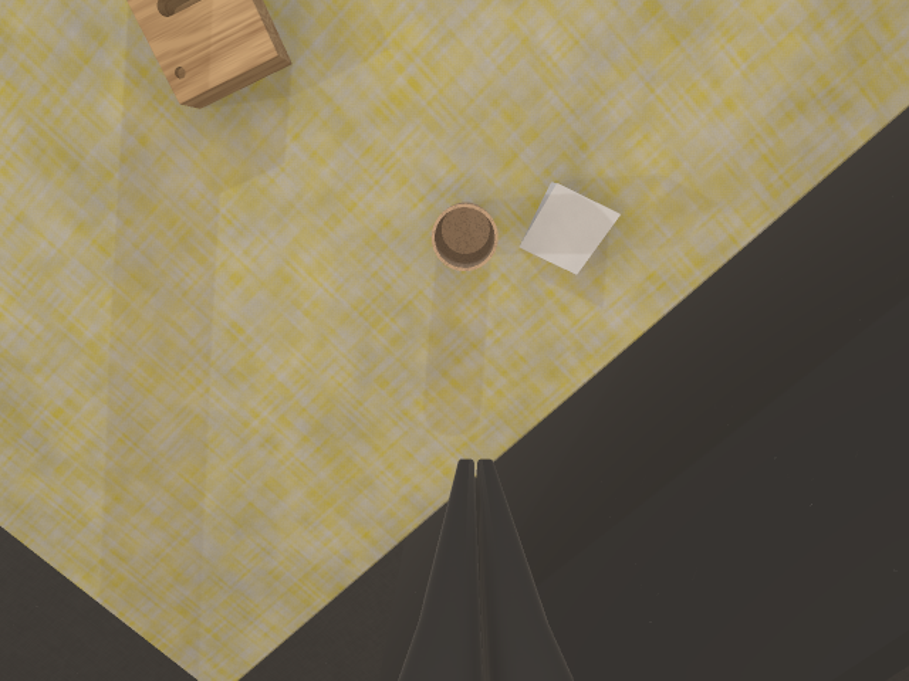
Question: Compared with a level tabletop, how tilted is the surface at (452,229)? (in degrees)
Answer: about 0 deg

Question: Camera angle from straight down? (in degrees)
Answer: about 15 deg

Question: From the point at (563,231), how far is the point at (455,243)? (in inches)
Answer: about 3 inches

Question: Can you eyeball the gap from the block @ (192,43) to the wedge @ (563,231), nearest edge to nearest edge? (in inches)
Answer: about 7 inches

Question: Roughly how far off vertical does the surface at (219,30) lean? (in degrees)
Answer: about 90 deg

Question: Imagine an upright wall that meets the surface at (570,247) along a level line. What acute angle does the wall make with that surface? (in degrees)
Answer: about 58 deg

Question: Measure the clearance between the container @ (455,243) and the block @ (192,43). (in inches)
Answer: about 5 inches

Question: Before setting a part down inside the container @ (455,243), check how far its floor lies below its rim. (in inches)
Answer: about 2 inches

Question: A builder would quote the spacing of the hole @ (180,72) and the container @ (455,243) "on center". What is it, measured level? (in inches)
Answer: about 8 inches

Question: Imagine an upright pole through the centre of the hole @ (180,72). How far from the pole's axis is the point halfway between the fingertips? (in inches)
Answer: about 9 inches

